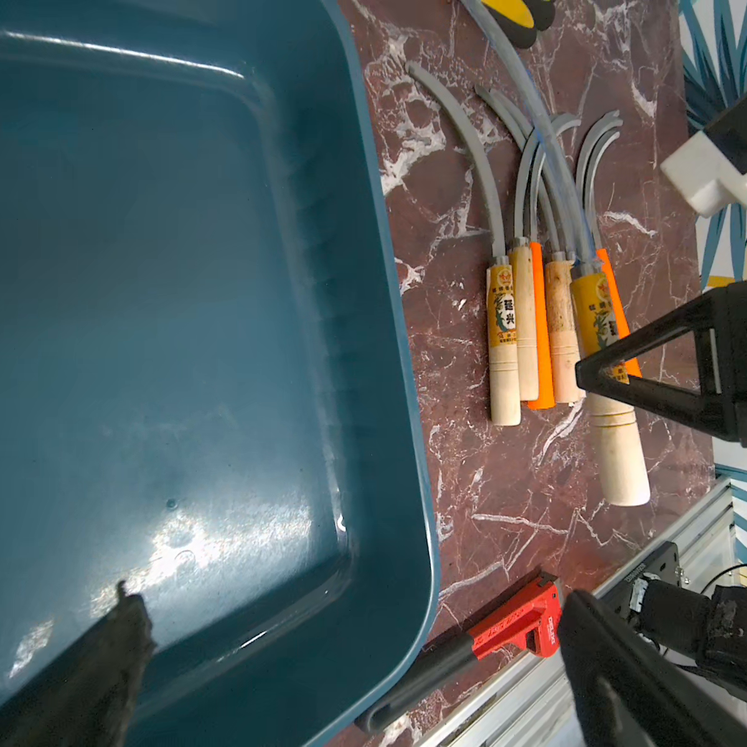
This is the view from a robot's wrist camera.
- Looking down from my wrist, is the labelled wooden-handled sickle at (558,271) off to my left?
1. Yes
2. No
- 2
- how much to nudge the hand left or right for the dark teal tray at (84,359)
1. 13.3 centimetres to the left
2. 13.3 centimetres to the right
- 1
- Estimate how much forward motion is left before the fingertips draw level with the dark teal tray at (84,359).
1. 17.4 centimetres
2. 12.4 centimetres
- 2
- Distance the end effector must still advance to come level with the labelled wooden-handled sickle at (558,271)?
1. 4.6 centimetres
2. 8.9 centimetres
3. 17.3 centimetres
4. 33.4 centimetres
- 4
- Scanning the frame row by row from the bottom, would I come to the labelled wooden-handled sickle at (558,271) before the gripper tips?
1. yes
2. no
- 2
